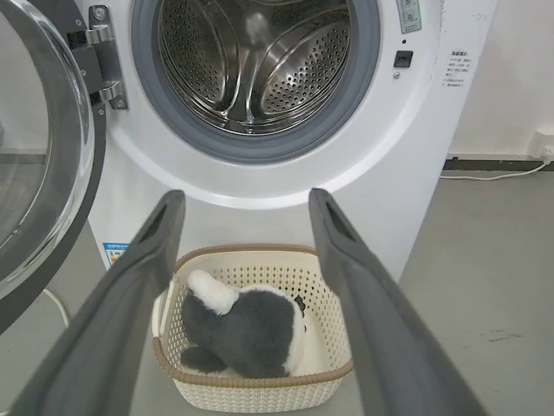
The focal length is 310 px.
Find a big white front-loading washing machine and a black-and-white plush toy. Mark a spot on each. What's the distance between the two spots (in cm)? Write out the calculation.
Big white front-loading washing machine: at (238, 81), depth ≈ 78.3 cm
Black-and-white plush toy: at (244, 327), depth ≈ 48.5 cm
Difference in the image plane ≈ 47.6 cm
Depth difference = 78.3 - 48.5 = 29.8 cm
Straight-line distance = √(difference in the image plane² + depth difference²) = √(47.6² + 29.8²) = 56.2 cm
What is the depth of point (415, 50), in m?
0.418
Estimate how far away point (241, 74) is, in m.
0.787
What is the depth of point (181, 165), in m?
0.528
